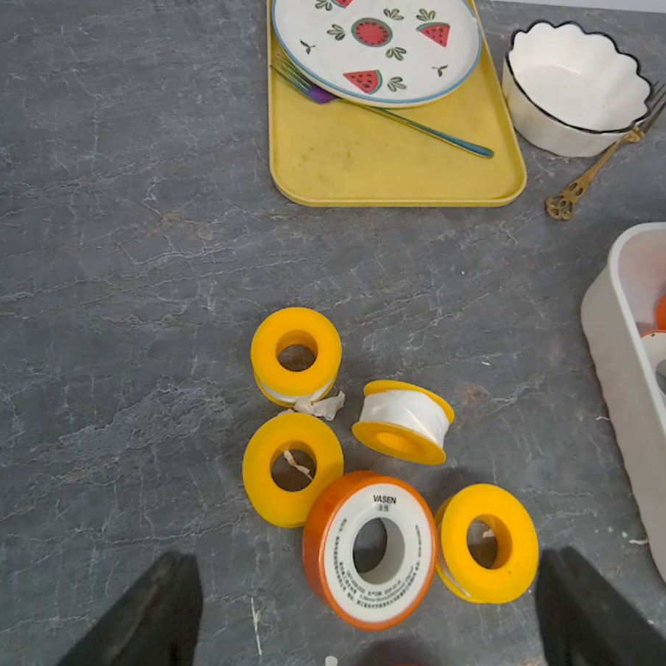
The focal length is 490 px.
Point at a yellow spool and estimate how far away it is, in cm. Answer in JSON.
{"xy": [485, 504], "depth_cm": 29.0}
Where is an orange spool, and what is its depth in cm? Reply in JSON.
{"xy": [373, 599], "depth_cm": 25.5}
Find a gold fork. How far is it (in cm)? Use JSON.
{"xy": [563, 203], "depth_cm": 43.5}
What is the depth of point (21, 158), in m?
0.382
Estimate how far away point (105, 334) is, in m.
0.329
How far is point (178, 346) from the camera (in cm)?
33.2
